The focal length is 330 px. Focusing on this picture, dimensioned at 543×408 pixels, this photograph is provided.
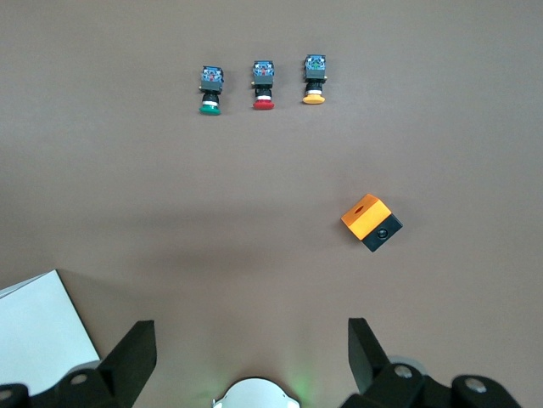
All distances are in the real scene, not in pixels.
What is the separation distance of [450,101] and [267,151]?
35.0cm

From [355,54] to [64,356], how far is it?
77.1 cm

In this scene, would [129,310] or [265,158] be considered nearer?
[265,158]

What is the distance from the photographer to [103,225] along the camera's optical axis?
65.1 centimetres

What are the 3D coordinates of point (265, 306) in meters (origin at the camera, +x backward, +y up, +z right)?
(-0.677, -0.208, -0.016)

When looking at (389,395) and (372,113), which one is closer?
(389,395)

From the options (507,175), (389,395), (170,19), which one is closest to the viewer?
(389,395)

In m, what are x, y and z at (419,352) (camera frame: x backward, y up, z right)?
(-0.690, -0.311, 0.309)

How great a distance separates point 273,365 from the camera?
2.301 feet

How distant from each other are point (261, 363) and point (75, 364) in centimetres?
36.4

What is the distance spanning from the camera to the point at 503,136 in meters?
0.608

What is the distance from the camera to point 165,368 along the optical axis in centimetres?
70.7

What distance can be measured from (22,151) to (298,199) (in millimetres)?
541

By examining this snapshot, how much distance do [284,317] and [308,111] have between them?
16.30 inches

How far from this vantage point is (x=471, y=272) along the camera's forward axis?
2.154 feet

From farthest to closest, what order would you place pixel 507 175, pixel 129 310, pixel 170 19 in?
1. pixel 129 310
2. pixel 507 175
3. pixel 170 19

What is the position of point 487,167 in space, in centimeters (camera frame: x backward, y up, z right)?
(-61.8, 7.3, 40.6)

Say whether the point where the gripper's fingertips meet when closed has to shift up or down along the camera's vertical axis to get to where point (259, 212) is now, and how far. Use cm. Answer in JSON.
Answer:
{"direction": "up", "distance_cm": 4.5}

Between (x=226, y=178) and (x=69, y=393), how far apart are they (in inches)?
21.50

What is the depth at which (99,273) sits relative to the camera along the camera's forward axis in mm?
669

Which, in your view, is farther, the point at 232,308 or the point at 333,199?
the point at 232,308

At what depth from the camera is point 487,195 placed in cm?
62.8

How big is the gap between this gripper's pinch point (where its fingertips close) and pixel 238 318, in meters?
0.551

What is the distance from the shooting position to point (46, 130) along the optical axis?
0.620m

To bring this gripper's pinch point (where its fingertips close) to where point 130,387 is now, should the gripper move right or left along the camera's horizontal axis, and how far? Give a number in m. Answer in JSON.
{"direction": "left", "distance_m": 0.044}

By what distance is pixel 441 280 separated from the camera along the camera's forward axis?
661mm

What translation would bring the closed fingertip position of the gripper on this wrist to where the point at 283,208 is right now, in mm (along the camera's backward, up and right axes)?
(-476, 53, 31)
